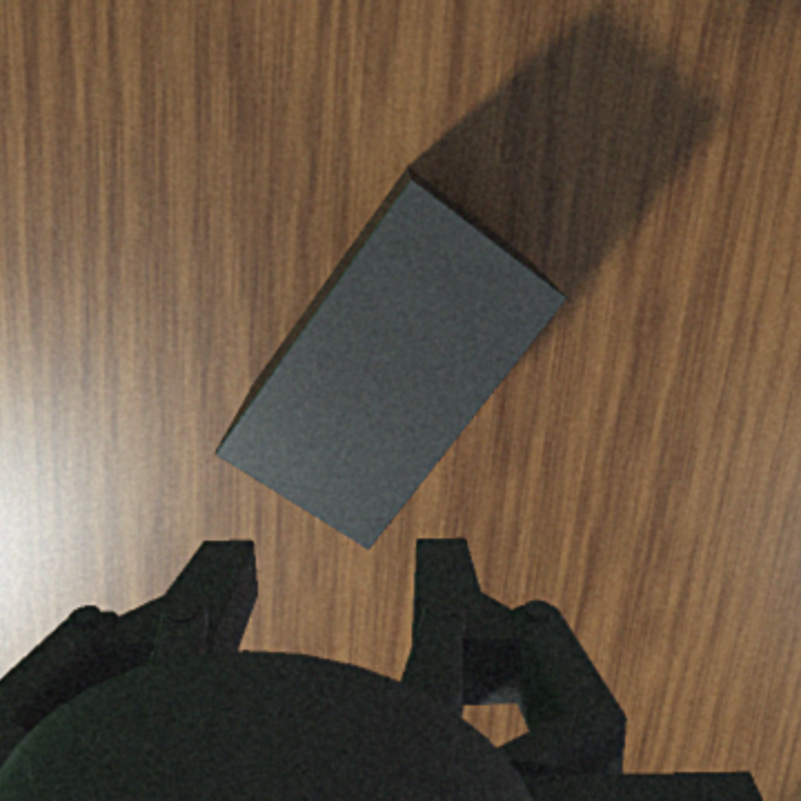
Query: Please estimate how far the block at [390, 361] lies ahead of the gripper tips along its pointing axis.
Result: 8.7 cm
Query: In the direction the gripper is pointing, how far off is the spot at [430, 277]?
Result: 8.9 cm
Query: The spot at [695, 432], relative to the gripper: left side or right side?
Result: Right
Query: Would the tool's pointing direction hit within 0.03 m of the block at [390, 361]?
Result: Yes
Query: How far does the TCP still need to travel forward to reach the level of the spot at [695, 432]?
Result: 16.3 cm
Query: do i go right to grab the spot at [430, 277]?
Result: Yes
